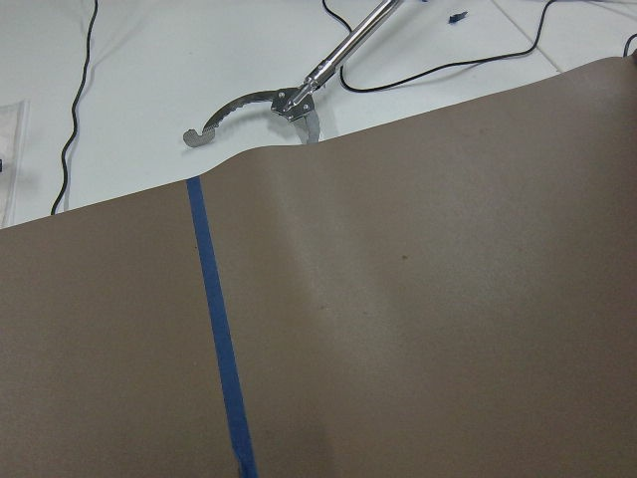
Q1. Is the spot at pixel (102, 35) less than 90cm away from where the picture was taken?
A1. yep

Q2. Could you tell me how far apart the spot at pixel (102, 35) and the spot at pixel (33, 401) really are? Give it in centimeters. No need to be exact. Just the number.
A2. 56

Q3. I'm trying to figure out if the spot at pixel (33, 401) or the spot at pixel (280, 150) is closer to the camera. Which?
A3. spot at pixel (33, 401)

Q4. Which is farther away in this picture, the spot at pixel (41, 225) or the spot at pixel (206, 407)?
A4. spot at pixel (41, 225)

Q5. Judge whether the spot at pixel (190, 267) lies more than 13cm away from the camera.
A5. yep

